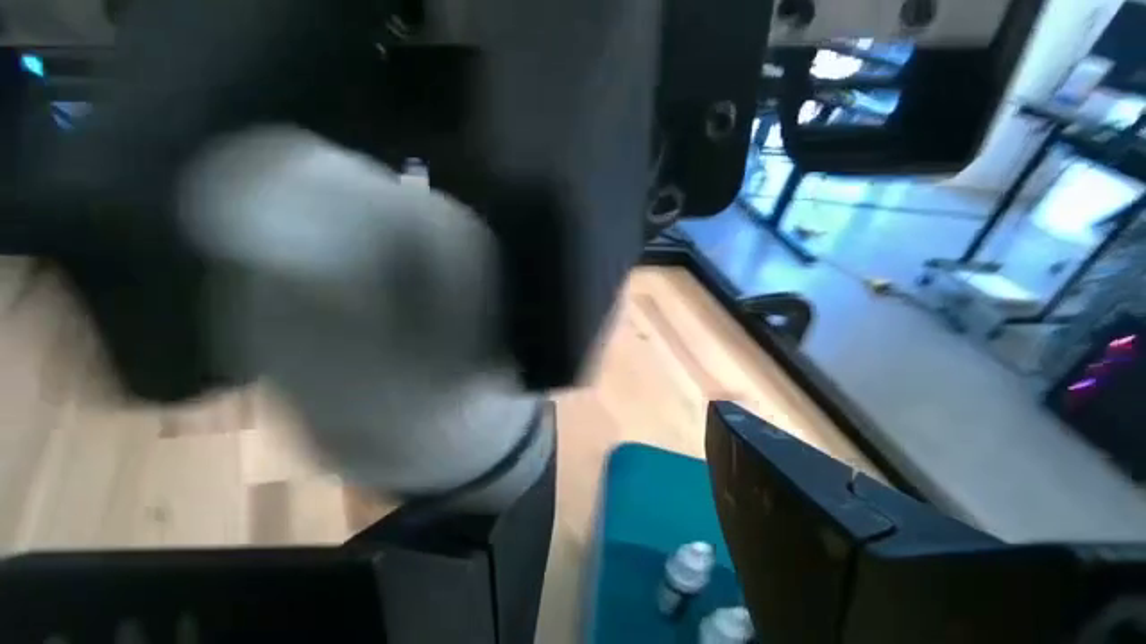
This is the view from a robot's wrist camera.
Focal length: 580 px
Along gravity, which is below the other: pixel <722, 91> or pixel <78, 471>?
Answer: pixel <78, 471>
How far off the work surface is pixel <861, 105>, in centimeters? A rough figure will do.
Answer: 26
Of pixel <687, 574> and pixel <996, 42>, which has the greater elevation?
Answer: pixel <996, 42>
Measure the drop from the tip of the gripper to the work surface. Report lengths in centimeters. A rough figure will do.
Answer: 20
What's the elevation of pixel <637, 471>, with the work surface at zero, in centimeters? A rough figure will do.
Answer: 5
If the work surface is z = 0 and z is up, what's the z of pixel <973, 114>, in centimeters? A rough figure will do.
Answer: 26
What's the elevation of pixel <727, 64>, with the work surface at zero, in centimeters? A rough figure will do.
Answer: 26
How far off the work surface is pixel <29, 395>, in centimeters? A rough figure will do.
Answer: 0
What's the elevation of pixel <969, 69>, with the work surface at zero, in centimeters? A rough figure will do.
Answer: 27
